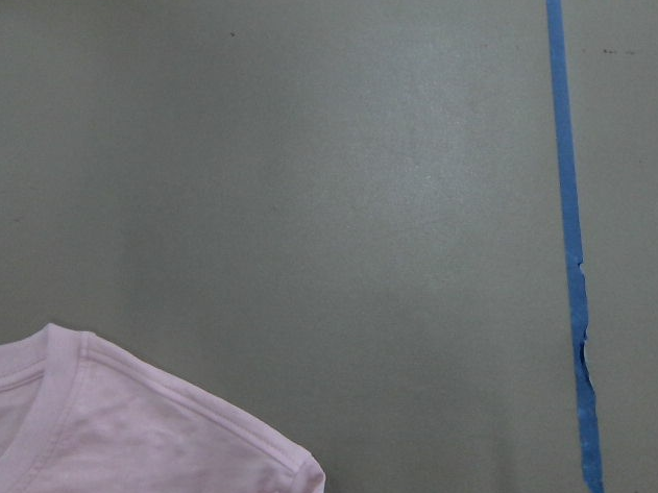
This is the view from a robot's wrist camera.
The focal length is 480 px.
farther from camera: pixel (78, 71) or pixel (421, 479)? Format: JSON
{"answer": "pixel (78, 71)"}
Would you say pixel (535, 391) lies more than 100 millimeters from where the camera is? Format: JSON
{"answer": true}
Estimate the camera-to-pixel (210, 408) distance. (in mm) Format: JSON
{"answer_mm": 251}
